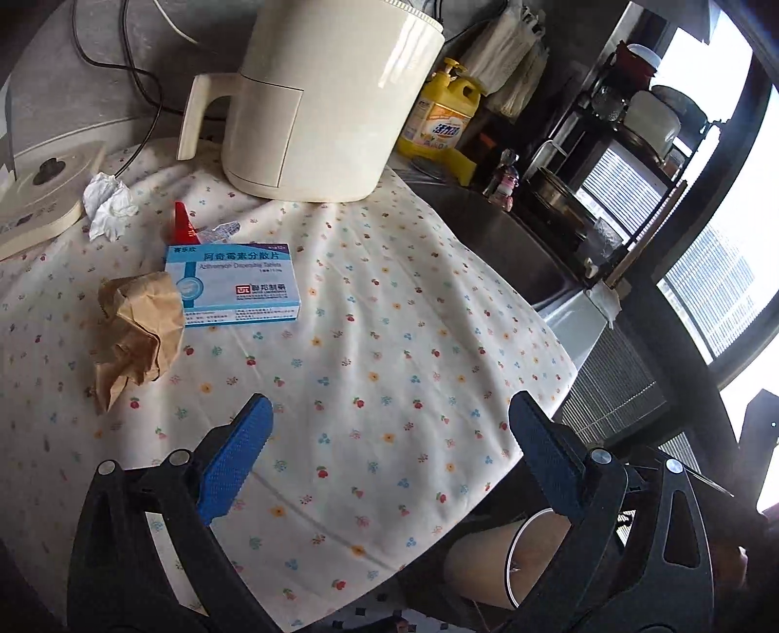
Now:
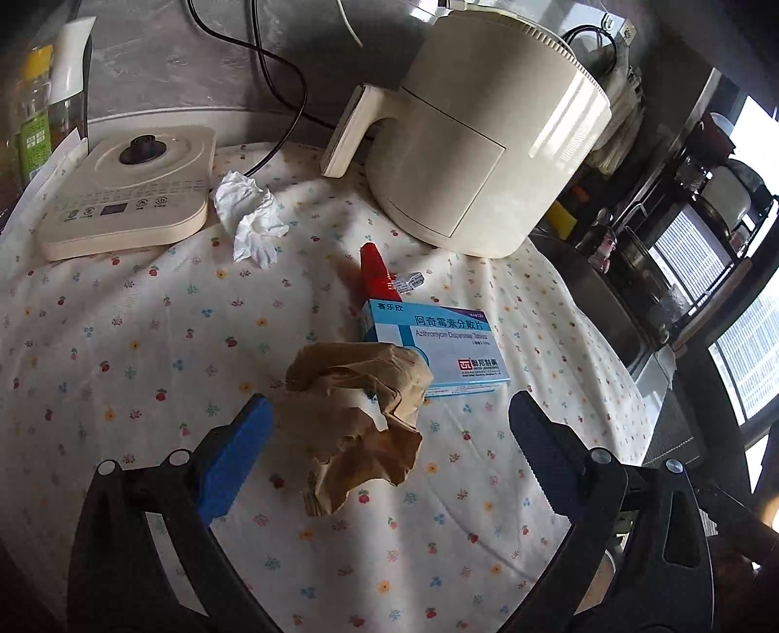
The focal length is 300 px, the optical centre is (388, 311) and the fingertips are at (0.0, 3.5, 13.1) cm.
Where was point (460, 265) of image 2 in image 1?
[297, 212]
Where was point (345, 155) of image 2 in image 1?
[190, 137]
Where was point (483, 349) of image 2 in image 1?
[271, 275]
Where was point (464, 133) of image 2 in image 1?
[265, 88]
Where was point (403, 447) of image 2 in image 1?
[146, 350]
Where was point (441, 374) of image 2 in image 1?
[213, 298]
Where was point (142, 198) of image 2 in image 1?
[41, 207]
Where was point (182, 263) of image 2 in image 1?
[61, 248]
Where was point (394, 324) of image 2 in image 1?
[182, 261]
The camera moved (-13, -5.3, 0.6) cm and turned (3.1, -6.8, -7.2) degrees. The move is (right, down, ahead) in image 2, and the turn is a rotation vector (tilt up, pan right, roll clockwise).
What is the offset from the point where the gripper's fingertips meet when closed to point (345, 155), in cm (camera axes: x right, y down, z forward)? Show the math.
Match in image 1: (190, 137)
Lens distortion: too large to triangulate
Depth by eye ≈ 28.2 cm
Right of the camera ≈ -4.5 cm
Down from the camera ≈ -16.5 cm
Offset = (right, down, depth) − fingertips = (-4.5, -16.5, 28.2) − (0.0, 3.5, 13.1) = (-4.5, -20.0, 15.1) cm
Would closing now pinch that exact spot? no
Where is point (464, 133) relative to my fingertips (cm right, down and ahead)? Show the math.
Match in image 1: (265, 88)
Lens distortion: too large to triangulate
Depth by eye ≈ 22.2 cm
Right of the camera ≈ 6.6 cm
Down from the camera ≈ -15.6 cm
Offset = (right, down, depth) − fingertips = (6.6, -15.6, 22.2) − (0.0, 3.5, 13.1) = (6.6, -19.1, 9.1) cm
Would closing now pinch that exact spot? no
